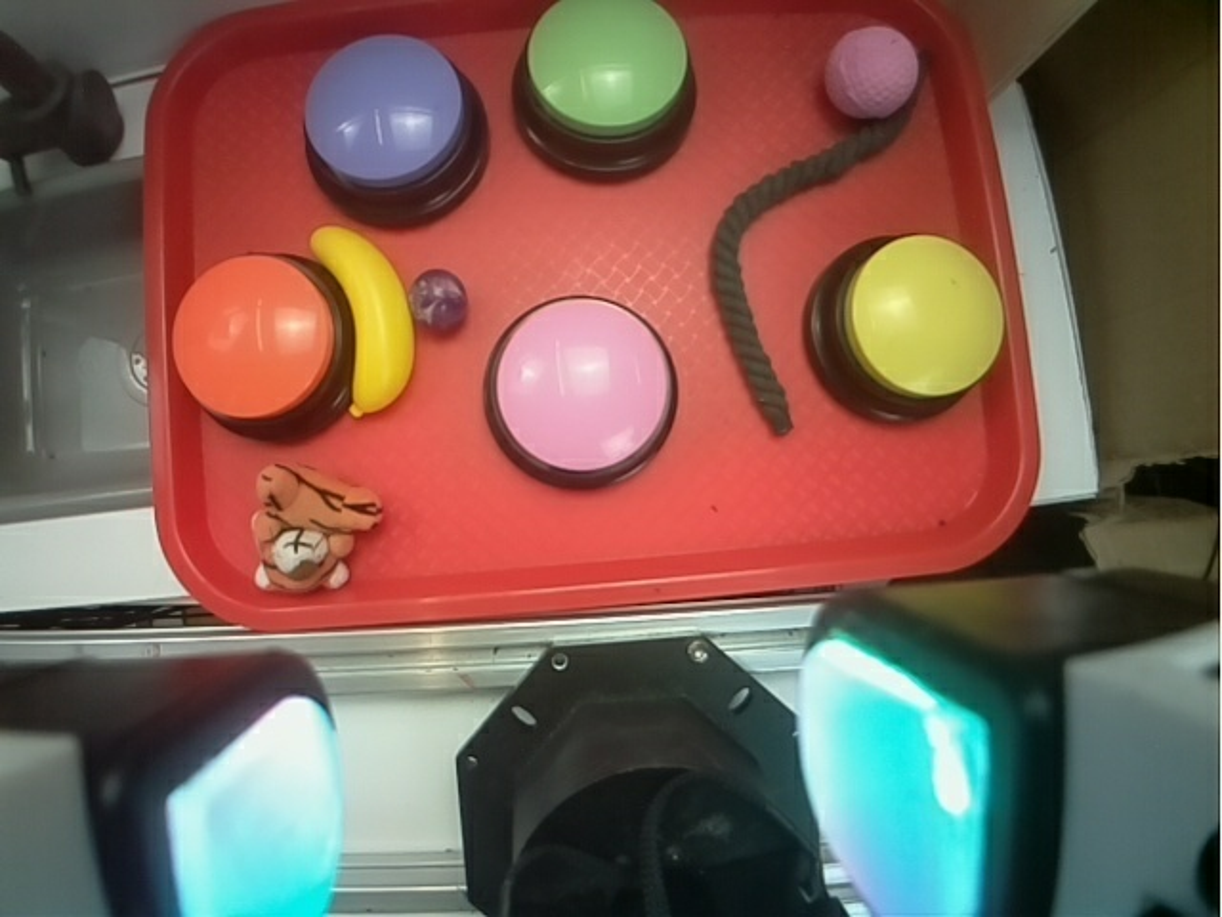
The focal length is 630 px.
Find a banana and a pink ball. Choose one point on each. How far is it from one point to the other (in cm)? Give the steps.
Banana: at (375, 316), depth ~ 27.1 cm
Pink ball: at (869, 69), depth ~ 26.1 cm
Gap across the image ~ 24.1 cm
Depth gap = 27.1 - 26.1 = 1.0 cm
Distance = sqrt(gap across the image**2 + depth gap**2) = sqrt(24.1**2 + 1.0**2) = 24.1 cm
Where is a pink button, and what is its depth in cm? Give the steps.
Location: (581, 388)
Opposite edges: (581, 297), (581, 488)
Size in the image = 488 - 297 = 191 px
Real size ~ 8.1 cm
Distance from the camera = focal length * real size / size in the image = 630 * 8.1 / 191 = 26.7 cm
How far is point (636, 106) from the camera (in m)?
0.261
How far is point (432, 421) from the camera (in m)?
0.288
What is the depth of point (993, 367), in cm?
28.7
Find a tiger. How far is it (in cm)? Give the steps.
Location: (308, 524)
Opposite edges: (308, 591), (321, 472)
Size in the image = sqrt((321 - 308)**2 + (591 - 472)**2) = 120 px
Real size ~ 5.2 cm
Distance from the camera = focal length * real size / size in the image = 630 * 5.2 / 120 = 27.3 cm
